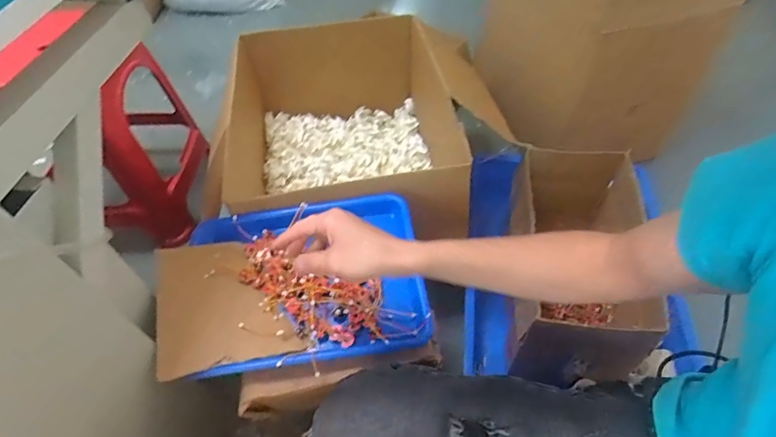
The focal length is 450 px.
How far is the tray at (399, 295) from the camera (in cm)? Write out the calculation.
Endpoints: (195, 373), (429, 339)
Physical size ≈ 34.5 cm
Size in pixels = √((429 - 195)² + (373 - 339)²) = 236 px
Depth = focal length · physical size / size in pixels = 450 · 34.5 / 236 = 65.8 cm
